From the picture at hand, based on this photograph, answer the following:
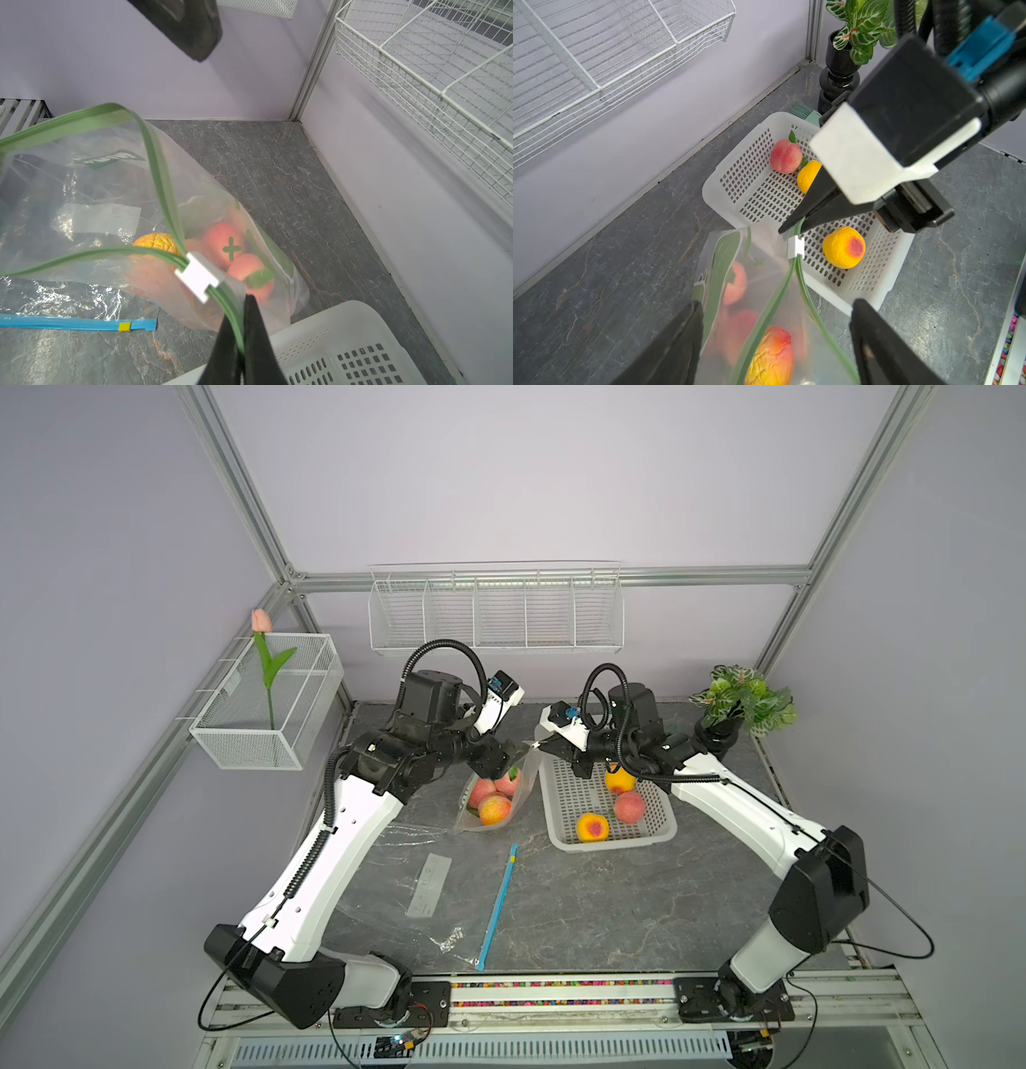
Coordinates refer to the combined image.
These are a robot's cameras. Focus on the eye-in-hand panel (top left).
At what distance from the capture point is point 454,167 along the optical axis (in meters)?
0.391

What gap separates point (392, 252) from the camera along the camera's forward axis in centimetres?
49.2

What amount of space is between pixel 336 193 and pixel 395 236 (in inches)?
5.93

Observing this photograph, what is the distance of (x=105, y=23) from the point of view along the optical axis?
42.3cm

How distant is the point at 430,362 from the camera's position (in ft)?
1.273

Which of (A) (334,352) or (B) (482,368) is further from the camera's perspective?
(B) (482,368)

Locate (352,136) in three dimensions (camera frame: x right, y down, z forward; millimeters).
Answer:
(242, -135, 572)

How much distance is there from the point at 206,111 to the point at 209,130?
0.097 m

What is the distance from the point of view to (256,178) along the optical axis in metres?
0.531

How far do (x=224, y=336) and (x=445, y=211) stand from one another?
1.553 feet

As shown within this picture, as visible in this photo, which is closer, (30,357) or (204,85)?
(30,357)

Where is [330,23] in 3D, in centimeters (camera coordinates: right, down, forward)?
(19.1, -41.5, 57.5)

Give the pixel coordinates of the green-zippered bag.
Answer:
[70,123]

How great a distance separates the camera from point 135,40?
0.465 m

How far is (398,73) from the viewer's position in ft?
0.947

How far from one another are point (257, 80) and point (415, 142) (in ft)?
1.395

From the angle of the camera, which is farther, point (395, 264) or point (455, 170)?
point (395, 264)

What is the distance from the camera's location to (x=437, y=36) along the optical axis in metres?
0.381
